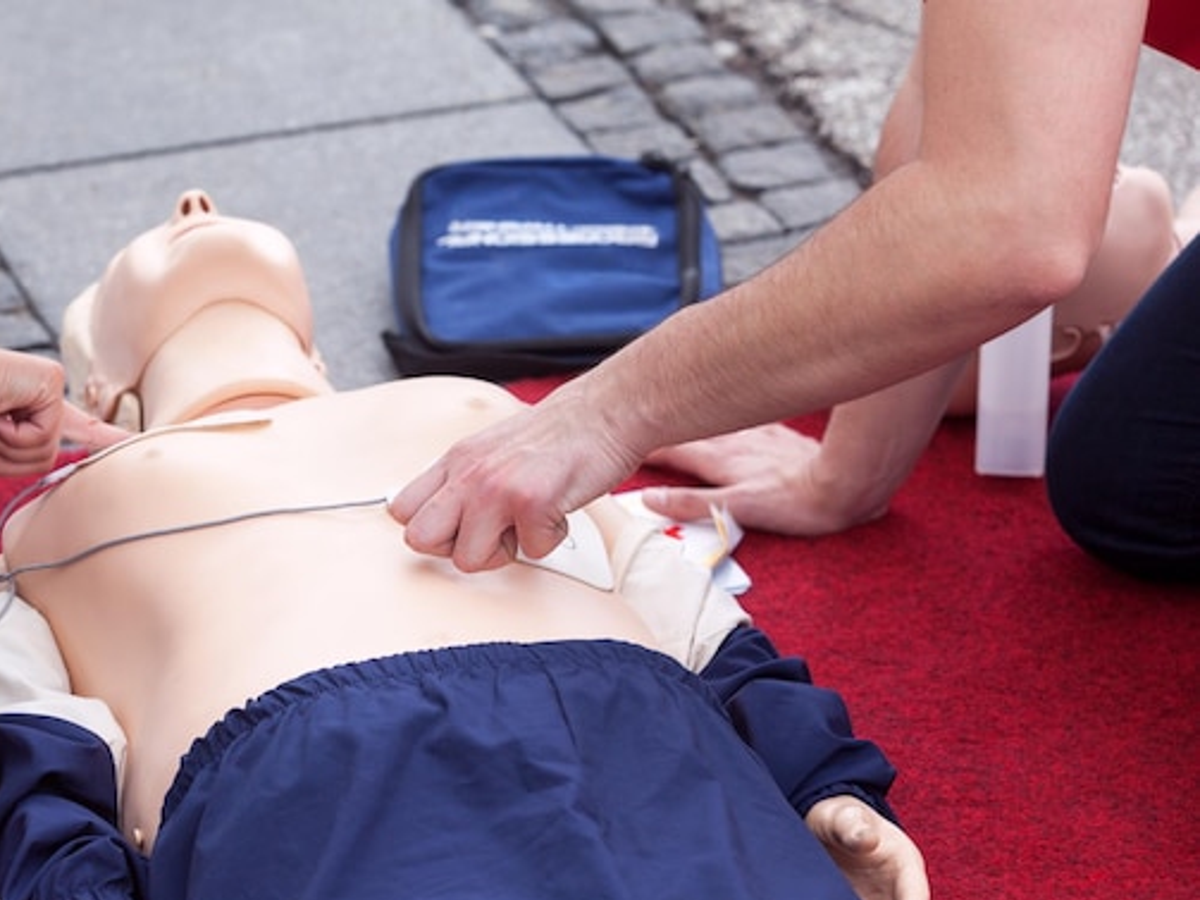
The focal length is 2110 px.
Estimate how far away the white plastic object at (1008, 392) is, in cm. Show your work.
Edges: (1042, 310), (1034, 478)
Physical size ≈ 21.4 cm
Apparent size = √((1042 − 1034)² + (478 − 310)²) = 168 px
Distance from the camera = focal length × physical size ÷ apparent size = 2110 × 21.4 ÷ 168 = 268.8 cm
